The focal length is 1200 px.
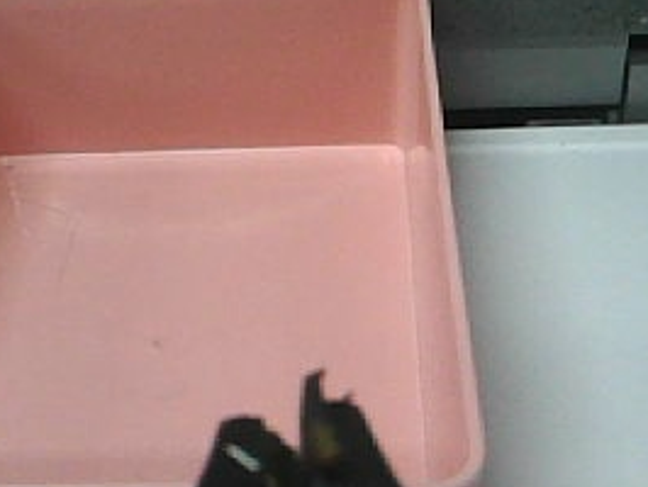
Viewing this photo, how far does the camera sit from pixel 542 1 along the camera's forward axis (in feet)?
1.931

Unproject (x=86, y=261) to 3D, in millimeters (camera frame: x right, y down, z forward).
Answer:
(-110, 8, 553)

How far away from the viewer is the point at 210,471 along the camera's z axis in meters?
0.101

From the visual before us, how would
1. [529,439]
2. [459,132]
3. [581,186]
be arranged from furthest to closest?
[459,132] → [581,186] → [529,439]

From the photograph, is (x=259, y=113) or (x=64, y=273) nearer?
(x=64, y=273)

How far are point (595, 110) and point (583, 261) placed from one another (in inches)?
4.97

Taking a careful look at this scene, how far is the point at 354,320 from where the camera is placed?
516mm

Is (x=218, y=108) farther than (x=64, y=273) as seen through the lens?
Yes

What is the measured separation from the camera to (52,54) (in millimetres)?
585

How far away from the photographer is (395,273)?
538mm

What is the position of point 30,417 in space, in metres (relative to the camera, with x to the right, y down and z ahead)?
(-0.117, 0.069, 0.477)

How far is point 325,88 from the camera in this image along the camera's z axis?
0.596 meters

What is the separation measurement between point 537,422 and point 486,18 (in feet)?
0.717

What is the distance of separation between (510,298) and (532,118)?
0.150 meters

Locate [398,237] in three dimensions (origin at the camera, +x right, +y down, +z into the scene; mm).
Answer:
(34, -3, 560)

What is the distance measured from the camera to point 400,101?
58.7 centimetres

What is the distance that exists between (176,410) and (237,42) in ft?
0.637

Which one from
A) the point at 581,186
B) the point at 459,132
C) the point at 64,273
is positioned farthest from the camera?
the point at 459,132

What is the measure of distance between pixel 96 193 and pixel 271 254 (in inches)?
4.08

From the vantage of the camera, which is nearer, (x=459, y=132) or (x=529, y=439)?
(x=529, y=439)

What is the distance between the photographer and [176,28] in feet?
1.886

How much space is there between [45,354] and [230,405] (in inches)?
3.40

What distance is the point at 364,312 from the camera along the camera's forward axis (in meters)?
0.519
